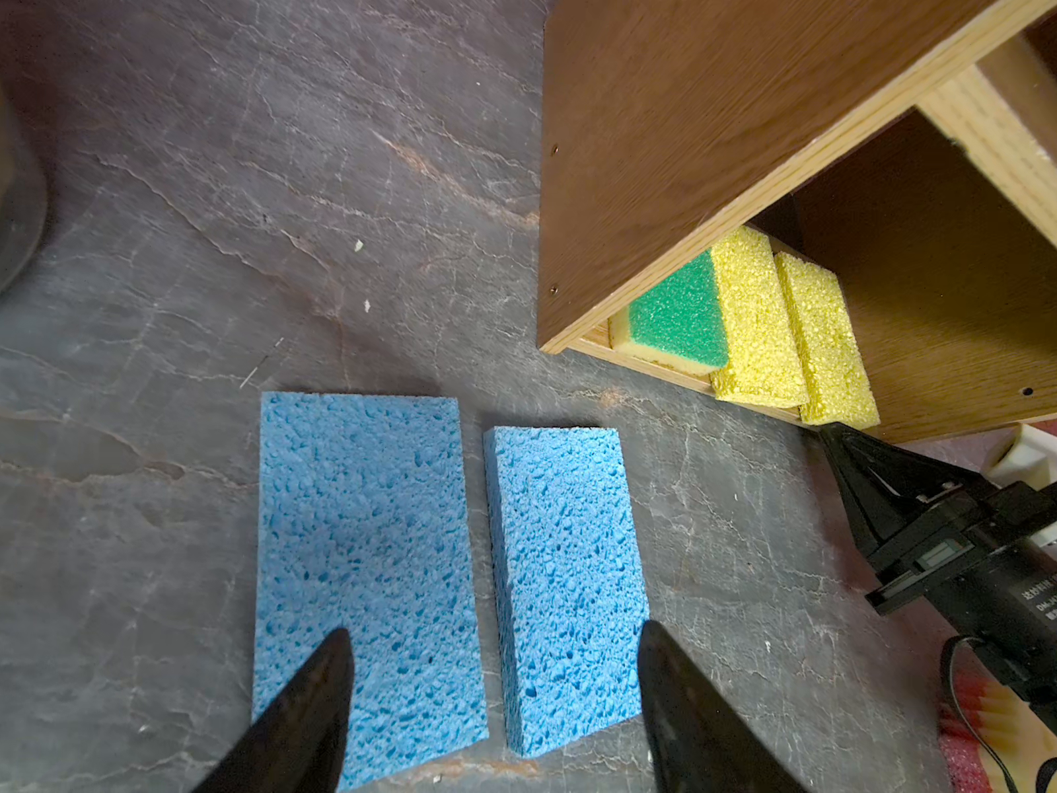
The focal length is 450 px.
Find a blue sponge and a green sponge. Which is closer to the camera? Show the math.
Blue sponge: at (362, 483), depth ≈ 16.5 cm
Green sponge: at (670, 328), depth ≈ 23.8 cm
Comparison: 16.5 < 23.8
Answer: blue sponge
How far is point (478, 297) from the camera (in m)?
0.235
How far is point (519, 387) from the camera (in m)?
0.231
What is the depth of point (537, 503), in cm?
20.0
